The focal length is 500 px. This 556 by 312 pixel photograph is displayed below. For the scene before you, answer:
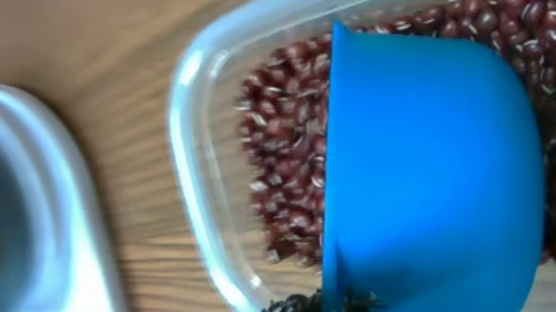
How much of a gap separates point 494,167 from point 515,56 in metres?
0.058

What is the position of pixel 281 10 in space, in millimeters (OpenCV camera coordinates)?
(2, -43, 148)

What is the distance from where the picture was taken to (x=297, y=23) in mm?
153

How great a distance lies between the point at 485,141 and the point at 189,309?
246 mm

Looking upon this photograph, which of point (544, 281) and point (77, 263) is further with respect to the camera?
point (77, 263)

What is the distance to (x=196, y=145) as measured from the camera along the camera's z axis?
0.181 metres

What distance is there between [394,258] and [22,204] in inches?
10.20

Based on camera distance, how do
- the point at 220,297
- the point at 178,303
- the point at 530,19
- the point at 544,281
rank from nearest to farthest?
the point at 530,19 < the point at 544,281 < the point at 220,297 < the point at 178,303

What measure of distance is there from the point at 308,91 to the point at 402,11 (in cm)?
4.2

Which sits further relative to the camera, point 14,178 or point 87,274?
point 87,274

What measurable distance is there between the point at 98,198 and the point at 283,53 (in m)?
0.205

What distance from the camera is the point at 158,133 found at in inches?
11.46

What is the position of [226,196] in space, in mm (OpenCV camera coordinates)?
(-18, 15, 188)

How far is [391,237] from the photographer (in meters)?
0.099

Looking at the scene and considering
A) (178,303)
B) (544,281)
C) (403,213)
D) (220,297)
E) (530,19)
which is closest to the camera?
(403,213)

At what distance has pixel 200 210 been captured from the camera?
184 mm

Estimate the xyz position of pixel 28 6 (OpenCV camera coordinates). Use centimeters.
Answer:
(-15.5, -9.4, 33.0)

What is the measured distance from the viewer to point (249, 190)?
19.4 centimetres

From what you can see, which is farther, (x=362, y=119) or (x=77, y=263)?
(x=77, y=263)

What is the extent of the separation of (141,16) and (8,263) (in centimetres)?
15.2

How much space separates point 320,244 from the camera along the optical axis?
18.1 centimetres

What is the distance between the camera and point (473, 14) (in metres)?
0.145

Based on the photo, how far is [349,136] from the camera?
103 millimetres
